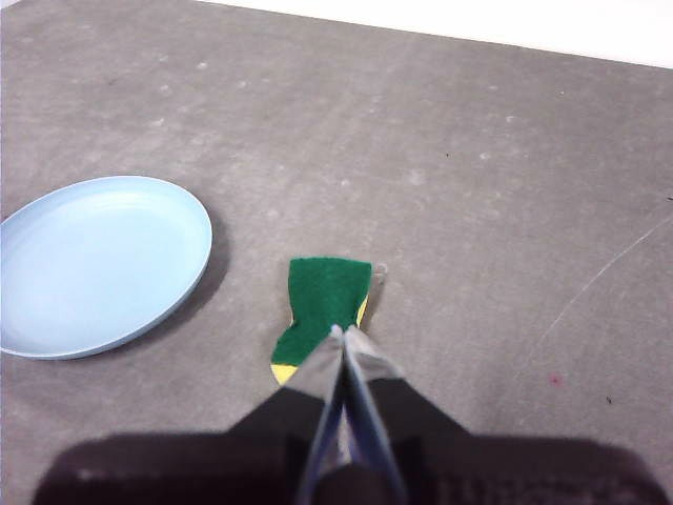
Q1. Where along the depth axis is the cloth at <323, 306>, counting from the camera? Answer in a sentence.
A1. Seen from the camera, the cloth at <323, 306> lies at a depth of 35.4 cm.

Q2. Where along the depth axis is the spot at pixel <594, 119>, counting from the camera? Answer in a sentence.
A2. Seen from the camera, the spot at pixel <594, 119> lies at a depth of 57.0 cm.

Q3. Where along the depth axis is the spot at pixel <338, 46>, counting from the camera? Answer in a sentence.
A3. Seen from the camera, the spot at pixel <338, 46> lies at a depth of 70.6 cm.

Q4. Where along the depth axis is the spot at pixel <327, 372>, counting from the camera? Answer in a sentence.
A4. Seen from the camera, the spot at pixel <327, 372> lies at a depth of 10.2 cm.

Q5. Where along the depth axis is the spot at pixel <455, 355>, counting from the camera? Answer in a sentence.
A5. Seen from the camera, the spot at pixel <455, 355> lies at a depth of 36.5 cm.

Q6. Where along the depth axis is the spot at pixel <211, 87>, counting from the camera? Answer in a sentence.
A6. Seen from the camera, the spot at pixel <211, 87> lies at a depth of 62.9 cm.

